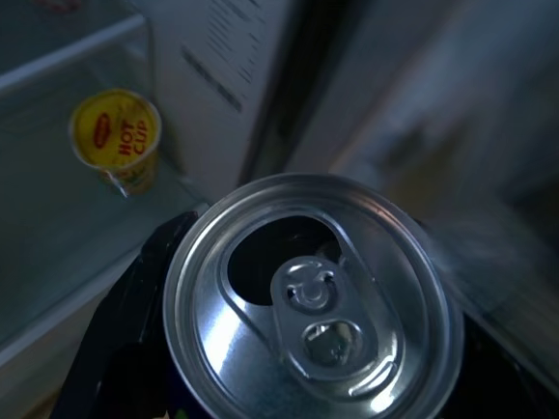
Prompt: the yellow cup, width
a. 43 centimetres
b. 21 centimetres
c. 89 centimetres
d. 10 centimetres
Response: d

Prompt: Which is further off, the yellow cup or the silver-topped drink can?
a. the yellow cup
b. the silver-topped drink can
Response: a

